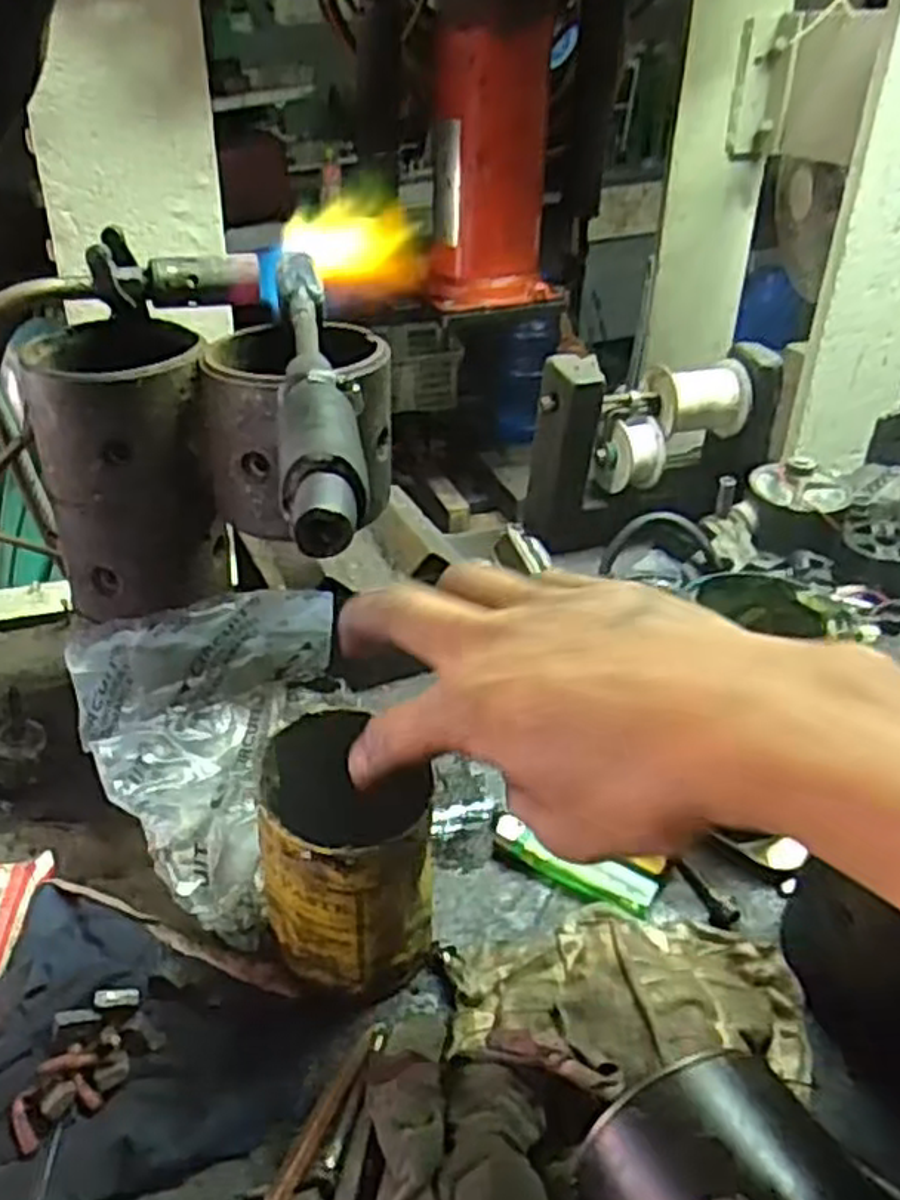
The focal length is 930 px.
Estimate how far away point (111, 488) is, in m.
0.436
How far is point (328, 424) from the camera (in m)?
0.373
